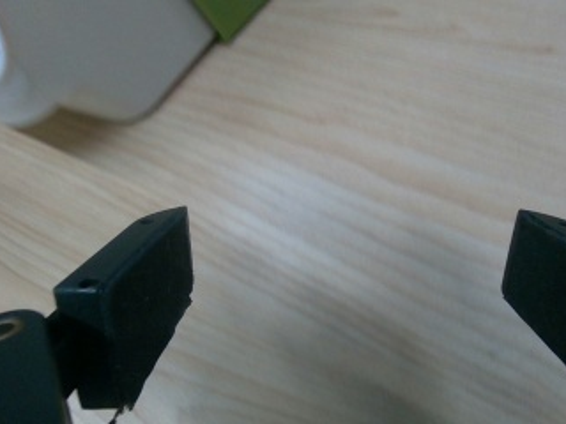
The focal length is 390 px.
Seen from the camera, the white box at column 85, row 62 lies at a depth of 0.15 meters.
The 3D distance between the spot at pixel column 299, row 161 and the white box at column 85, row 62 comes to 0.09 meters.
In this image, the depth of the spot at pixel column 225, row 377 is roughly 0.13 meters.
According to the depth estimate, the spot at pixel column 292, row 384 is 0.12 meters from the camera.
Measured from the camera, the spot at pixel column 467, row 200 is 0.15 meters away.
